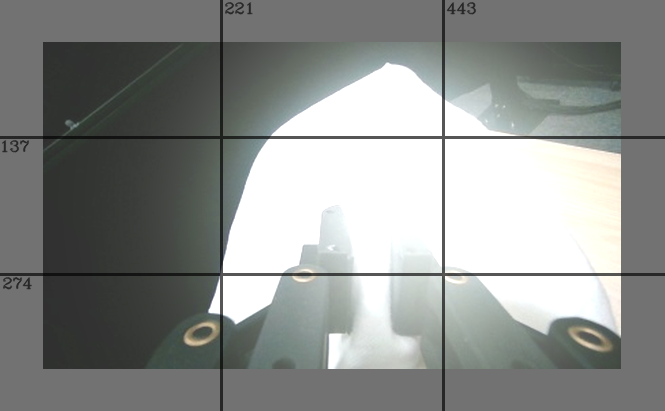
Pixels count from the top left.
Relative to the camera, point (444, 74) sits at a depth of 1403 mm.
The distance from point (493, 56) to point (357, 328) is 1592 mm.
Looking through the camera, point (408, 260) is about 75 mm away.
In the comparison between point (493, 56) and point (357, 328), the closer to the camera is point (357, 328).
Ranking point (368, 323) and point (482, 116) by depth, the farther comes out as point (482, 116).
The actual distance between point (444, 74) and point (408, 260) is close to 1563 mm.
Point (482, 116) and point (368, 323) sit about 1788 mm from each other.
